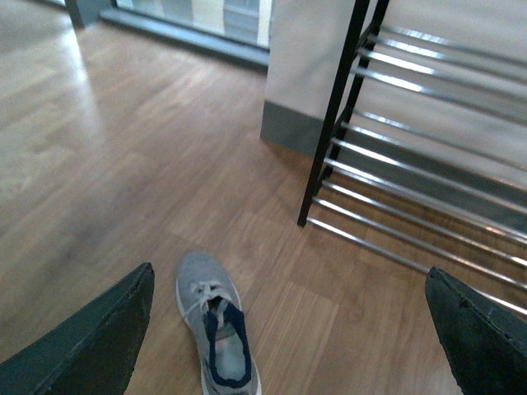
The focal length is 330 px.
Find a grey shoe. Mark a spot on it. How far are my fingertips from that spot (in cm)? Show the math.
Where the fingertips would meet: pixel (289, 275), depth: about 10.0 cm
Grey shoe: pixel (209, 304), depth: about 49.9 cm
Forward = object depth - fingertip depth = 49.9 - 10.0 = 39.9 cm
Right of the fingertips: about -9.0 cm
Down from the fingertips: about 13.5 cm
Total distance = sqrt(forward^2 + right^2 + down^2) = sqrt(39.9^2 + (-9.0)^2 + 13.5^2) = 43.1 cm
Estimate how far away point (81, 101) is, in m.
0.92
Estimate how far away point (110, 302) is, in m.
0.08
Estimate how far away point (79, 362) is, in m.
0.07
